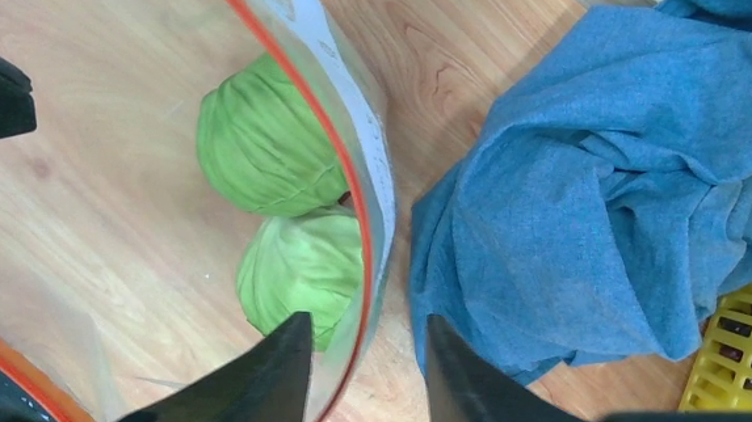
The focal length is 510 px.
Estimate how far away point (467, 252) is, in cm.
33.3
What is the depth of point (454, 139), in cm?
38.1
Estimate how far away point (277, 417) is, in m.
0.10
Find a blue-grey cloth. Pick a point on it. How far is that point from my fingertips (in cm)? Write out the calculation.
Where the fingertips would meet: at (367, 327), depth ~ 14.9 cm
Blue-grey cloth: at (599, 197), depth ~ 24.6 cm
Forward = object depth - fingertip depth = 24.6 - 14.9 = 9.7 cm
Right of the fingertips ~ 10.8 cm
Down from the fingertips ~ -5.0 cm
Straight-line distance = sqrt(forward**2 + right**2 + down**2) = sqrt(9.7**2 + 10.8**2 + (-5.0)**2) = 15.4 cm
